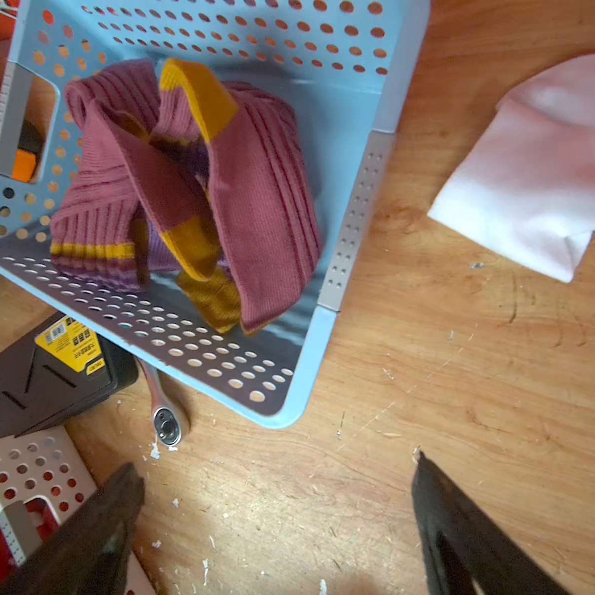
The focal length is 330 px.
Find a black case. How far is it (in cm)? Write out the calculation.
Location: (31, 391)
Edge pixels: (14, 342), (62, 422)
Size in pixels = √((62 − 14)² + (422 − 342)²) = 93 px
Actual size ≈ 9.6 cm
Depth = focal length × actual size ÷ size in pixels = 330 × 9.6 ÷ 93 = 34.1 cm
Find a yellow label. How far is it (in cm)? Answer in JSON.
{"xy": [68, 339], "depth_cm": 31.2}
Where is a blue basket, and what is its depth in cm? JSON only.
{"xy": [332, 56], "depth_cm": 21.3}
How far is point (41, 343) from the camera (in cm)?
32.6
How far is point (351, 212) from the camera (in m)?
0.156
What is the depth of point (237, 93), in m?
0.203
